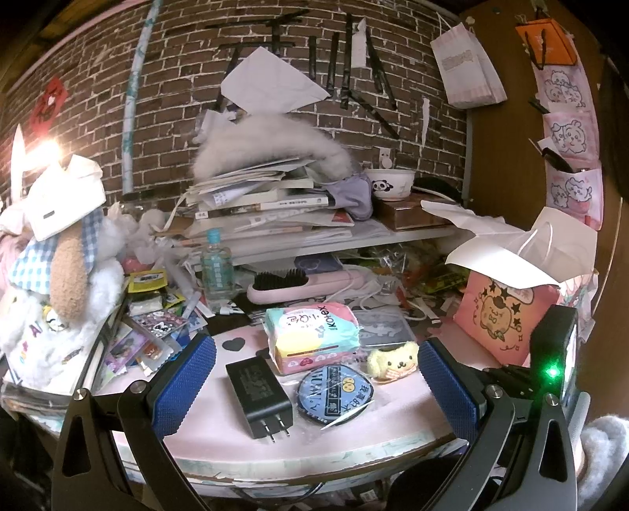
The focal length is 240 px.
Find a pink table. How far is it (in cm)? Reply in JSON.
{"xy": [314, 443], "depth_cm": 16.7}
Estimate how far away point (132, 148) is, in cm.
49.9
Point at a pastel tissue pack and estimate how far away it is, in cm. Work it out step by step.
Location: (313, 333)
Edge pixels: (268, 345), (358, 324)
Size in the image = √((358 − 268)² + (345 − 324)²) = 92 px
Real size ≈ 9.4 cm
Depth = focal length × real size / size in the image = 240 × 9.4 / 92 = 24.5 cm
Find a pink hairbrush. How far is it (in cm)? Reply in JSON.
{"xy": [298, 284], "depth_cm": 36.9}
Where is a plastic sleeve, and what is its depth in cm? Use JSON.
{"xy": [334, 393], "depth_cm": 20.0}
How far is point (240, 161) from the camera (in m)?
0.465
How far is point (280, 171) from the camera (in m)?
0.396
